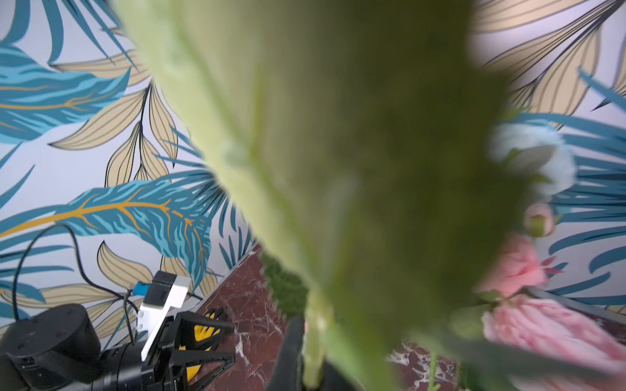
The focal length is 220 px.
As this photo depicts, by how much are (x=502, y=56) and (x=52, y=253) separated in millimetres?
997

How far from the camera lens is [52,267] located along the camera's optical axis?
0.506 m

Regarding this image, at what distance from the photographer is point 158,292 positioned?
0.280 meters

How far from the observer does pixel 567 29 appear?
1.077ft

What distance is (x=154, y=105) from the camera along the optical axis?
2.020 feet

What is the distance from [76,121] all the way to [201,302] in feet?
2.076

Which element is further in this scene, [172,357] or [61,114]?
[61,114]

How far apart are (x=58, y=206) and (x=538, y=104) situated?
0.995m

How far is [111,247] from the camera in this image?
586 mm

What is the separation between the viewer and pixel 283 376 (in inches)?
2.39

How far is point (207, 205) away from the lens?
2.591ft

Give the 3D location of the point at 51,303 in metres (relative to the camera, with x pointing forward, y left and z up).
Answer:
(0.515, 0.602, -0.244)

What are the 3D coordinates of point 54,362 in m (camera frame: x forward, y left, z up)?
(0.225, 0.259, -0.163)

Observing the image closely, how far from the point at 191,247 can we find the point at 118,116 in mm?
423

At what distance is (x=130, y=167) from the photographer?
1.946ft

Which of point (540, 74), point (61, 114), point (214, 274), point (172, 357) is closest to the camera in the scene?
point (172, 357)

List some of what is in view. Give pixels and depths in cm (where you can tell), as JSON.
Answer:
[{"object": "large blurred leaf", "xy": [338, 152]}, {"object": "stem", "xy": [313, 341], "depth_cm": 7.2}]

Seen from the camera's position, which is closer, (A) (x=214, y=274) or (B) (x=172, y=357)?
(B) (x=172, y=357)
